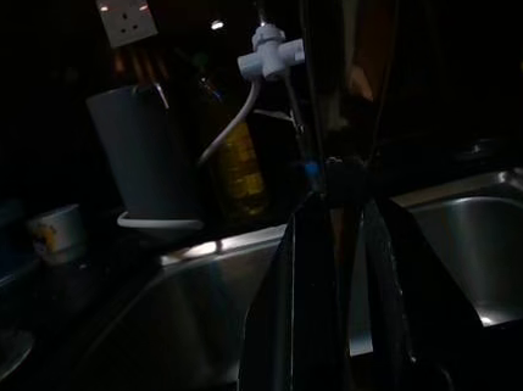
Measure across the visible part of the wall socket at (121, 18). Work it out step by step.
Actual size ≈ 7.9 cm
Edge pixels: (104, 24), (149, 9)
Apparent size = sqrt((149 - 104)^2 + (24 - 9)^2) = 47 px
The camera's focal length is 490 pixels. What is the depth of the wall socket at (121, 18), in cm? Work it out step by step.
Distance = focal length * actual size / apparent size = 490 * 7.9 / 47 = 82.4 cm
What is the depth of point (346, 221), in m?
0.11
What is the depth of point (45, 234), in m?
0.76
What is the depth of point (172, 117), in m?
0.72
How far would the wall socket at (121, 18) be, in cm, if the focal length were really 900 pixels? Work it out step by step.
Distance = focal length * actual size / apparent size = 900 * 7.9 / 47 = 151.3 cm
